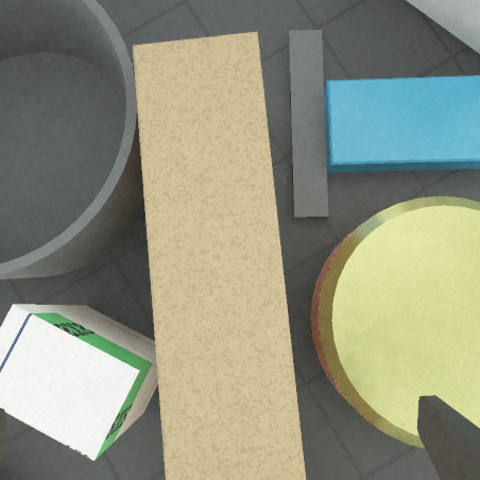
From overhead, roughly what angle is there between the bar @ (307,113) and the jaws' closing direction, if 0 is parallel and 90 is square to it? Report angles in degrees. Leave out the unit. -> 89
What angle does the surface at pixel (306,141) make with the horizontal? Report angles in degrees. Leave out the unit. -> 0
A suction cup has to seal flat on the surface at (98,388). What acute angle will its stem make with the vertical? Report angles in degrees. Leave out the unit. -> 0
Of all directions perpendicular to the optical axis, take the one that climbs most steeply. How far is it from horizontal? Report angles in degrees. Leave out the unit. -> 7
